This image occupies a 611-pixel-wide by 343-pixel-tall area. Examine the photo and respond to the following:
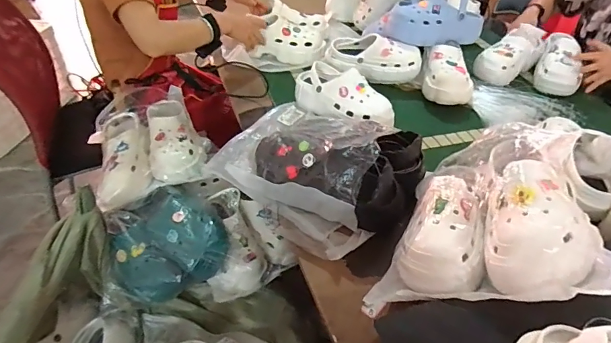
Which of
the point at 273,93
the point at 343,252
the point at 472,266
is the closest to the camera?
the point at 472,266

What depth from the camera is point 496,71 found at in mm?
1067

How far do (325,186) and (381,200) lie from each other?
0.09 m

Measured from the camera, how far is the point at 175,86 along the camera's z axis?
3.728ft

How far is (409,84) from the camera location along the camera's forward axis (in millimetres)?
1063

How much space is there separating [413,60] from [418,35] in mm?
73

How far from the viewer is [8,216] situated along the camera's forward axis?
4.703 feet

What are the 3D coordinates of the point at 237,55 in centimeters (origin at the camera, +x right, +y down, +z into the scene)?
(-18.4, -31.3, 108.0)

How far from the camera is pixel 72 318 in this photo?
0.83m

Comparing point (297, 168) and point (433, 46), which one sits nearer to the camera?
point (297, 168)

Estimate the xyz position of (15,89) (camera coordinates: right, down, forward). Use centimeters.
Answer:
(-76.9, -21.8, 105.9)

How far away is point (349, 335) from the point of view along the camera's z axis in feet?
1.83

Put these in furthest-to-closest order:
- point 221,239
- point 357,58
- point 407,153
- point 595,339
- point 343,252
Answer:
point 357,58 → point 221,239 → point 407,153 → point 343,252 → point 595,339

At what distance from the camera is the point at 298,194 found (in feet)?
2.26

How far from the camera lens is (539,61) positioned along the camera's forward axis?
1.14 metres

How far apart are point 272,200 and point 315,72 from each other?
34.4 cm

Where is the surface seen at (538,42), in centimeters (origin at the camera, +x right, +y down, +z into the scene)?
(66.3, -36.6, 113.8)

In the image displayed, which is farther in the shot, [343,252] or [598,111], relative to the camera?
[598,111]

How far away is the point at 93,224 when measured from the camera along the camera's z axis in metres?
0.74

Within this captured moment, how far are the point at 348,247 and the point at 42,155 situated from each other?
3.023 ft

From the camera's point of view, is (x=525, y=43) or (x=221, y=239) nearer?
(x=221, y=239)

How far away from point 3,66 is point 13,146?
2.638ft

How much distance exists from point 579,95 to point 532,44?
182 mm
